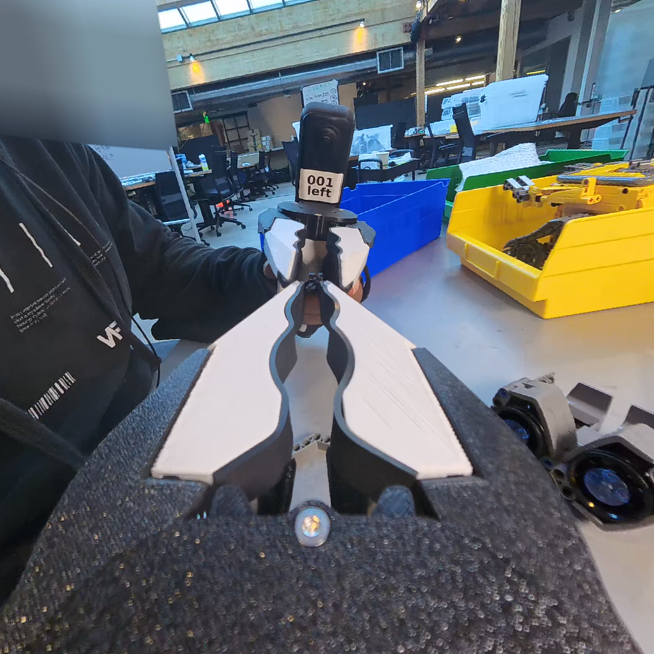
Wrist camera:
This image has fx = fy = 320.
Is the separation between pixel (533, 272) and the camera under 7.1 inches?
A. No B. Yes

A

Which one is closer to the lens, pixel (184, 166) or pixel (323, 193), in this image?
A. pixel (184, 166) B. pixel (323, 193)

B

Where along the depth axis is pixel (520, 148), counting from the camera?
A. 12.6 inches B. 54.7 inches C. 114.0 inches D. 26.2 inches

D

